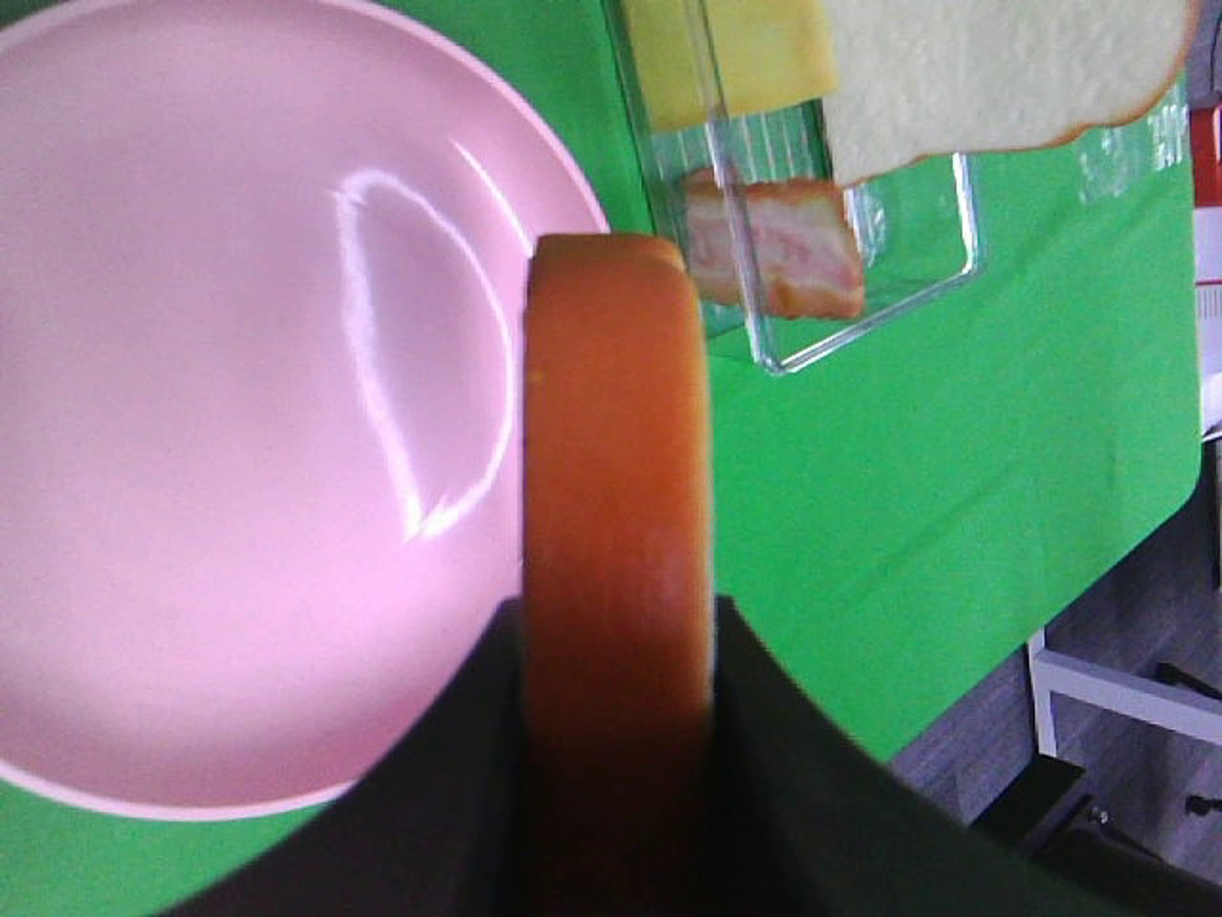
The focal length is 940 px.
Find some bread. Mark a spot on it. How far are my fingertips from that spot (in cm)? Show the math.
Where the fingertips would meet: at (606, 664), depth ≈ 12.1 cm
Bread: at (617, 583), depth ≈ 8.6 cm
Forward = object depth − fingertip depth = 8.6 − 12.1 = -3.5 cm
Right of the fingertips ≈ 0.1 cm
Down from the fingertips ≈ -1.6 cm
Total distance = √(forward² + right² + down²) = √((-3.5)² + 0.1² + (-1.6)²) = 3.8 cm
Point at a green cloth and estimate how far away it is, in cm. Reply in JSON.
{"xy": [927, 488], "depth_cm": 47.2}
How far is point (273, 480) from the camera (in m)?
0.266
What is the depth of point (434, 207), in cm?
28.7
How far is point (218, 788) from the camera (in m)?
0.238
